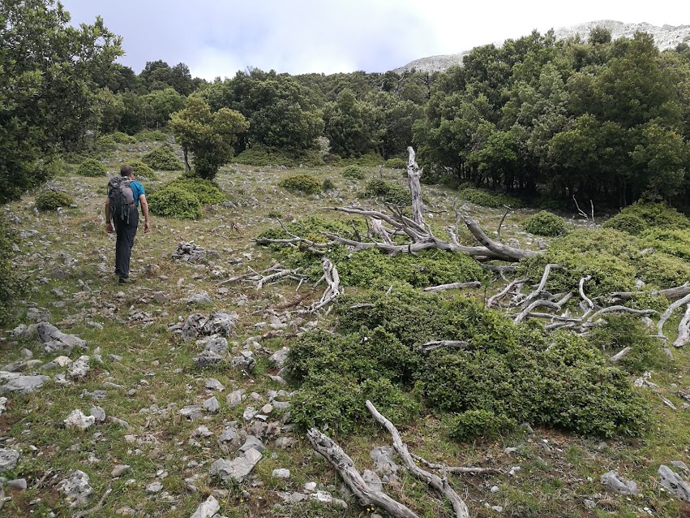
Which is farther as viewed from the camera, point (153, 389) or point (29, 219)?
point (29, 219)

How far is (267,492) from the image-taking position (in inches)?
142

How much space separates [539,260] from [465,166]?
2408 cm

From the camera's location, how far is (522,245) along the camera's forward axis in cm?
1474

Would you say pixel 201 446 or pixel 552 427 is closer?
pixel 201 446

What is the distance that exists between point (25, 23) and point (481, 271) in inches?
401

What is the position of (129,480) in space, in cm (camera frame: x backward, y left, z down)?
(-358, 185, 189)

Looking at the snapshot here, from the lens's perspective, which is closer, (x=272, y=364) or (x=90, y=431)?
(x=90, y=431)

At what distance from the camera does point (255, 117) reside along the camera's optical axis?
115 feet

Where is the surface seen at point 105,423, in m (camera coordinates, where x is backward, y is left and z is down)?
(-4.30, 2.46, 1.69)

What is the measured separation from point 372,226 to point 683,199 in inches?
654

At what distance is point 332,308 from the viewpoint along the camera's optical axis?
793 centimetres

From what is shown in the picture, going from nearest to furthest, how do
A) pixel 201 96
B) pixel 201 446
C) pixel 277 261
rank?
1. pixel 201 446
2. pixel 277 261
3. pixel 201 96

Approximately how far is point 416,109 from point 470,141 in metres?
17.0

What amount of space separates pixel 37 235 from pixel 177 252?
3801 millimetres

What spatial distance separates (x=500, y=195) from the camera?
2666 centimetres

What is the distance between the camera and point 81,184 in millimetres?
17719

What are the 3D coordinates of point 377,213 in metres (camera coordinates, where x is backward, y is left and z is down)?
(-12.68, -0.98, -1.39)

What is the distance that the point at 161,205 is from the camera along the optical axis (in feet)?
49.7

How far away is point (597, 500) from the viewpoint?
145 inches

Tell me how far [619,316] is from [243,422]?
6.50 meters

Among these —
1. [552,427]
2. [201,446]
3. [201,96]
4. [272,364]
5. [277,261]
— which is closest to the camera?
[201,446]

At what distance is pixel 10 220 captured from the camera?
37.5 ft
